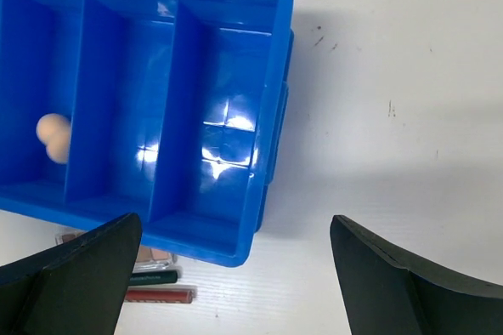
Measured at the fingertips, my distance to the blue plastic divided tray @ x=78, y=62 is 8.6 inches.
